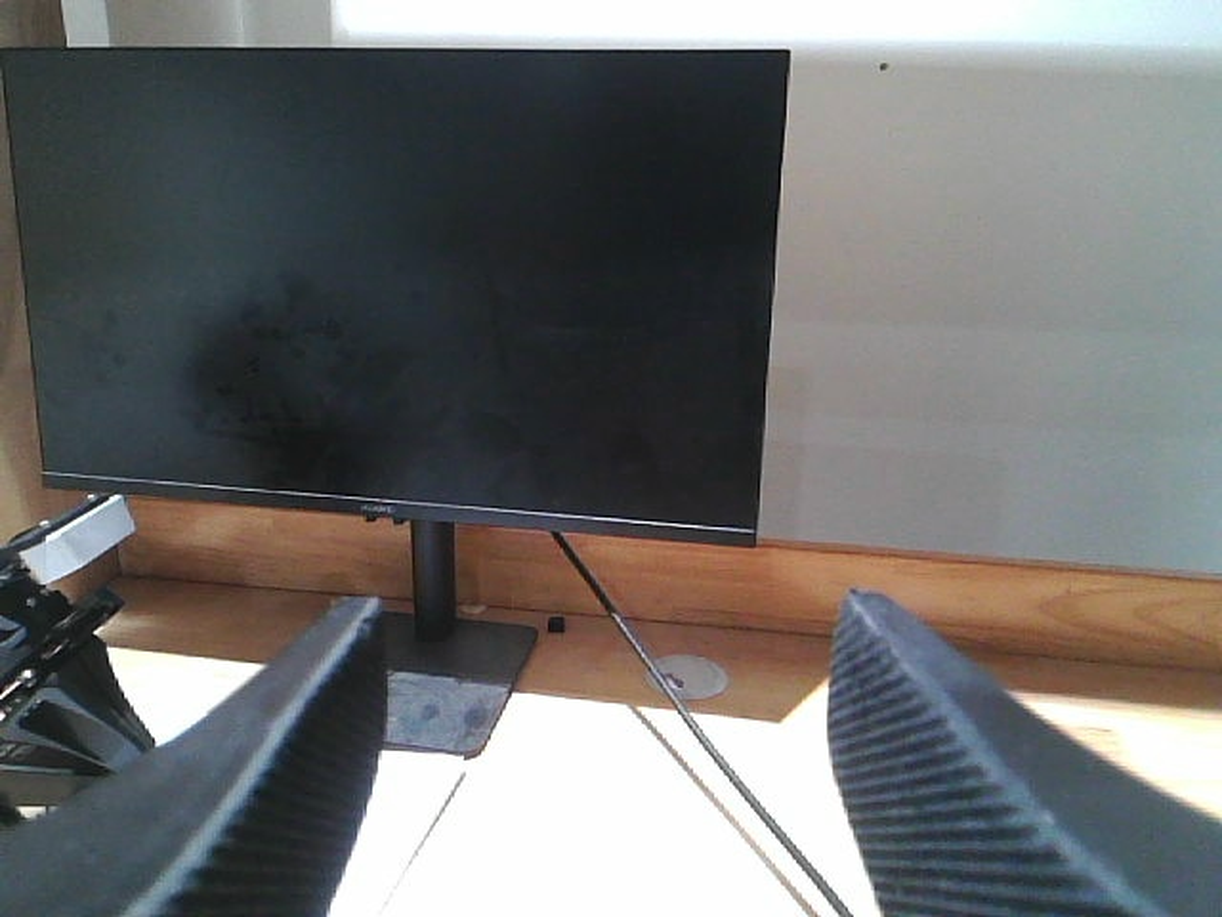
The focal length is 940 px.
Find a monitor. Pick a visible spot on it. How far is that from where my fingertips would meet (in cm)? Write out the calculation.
Where the fingertips would meet: pixel (617, 657), depth ≈ 12.0 cm
Monitor: pixel (401, 285), depth ≈ 65.3 cm
Ahead = object depth − fingertip depth = 65.3 − 12.0 = 53.3 cm
Right of the fingertips ≈ -14.9 cm
Down from the fingertips ≈ -12.5 cm
Straight-line distance = √(ahead² + right² + down²) = √(53.3² + (-14.9)² + (-12.5)²) = 56.7 cm
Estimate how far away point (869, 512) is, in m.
1.430
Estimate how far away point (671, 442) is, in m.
0.652
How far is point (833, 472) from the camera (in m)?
1.421
